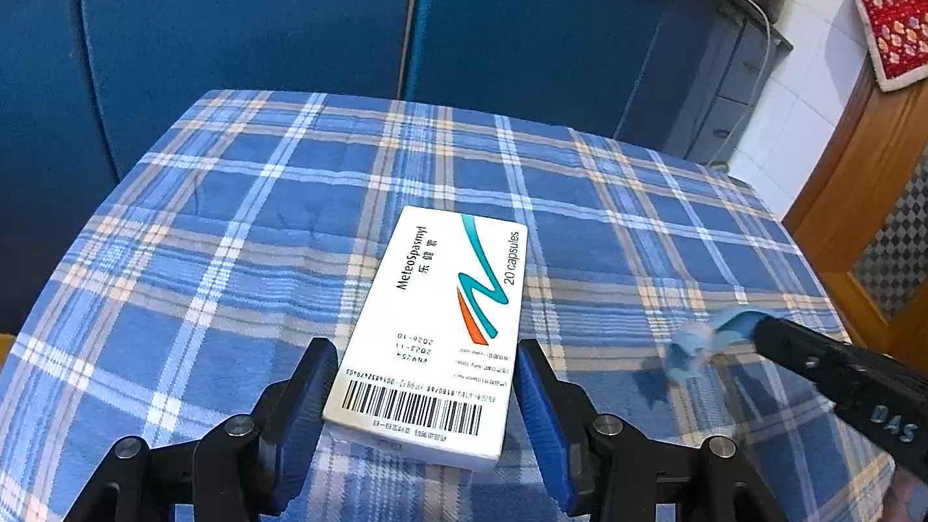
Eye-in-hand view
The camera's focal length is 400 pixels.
how wide the white pill box is? Roughly is fine.
approx. 2 inches
Give the 3D distance separating the blue check cloth at [240, 242] and the white pill box at [424, 381]. Roughly is fine.
approx. 5 inches
How far away from the viewer does the blue check cloth sit? Roughly is fine.
approx. 7 inches
Say the depth of the white pill box. Roughly is fine.
approx. 4 inches
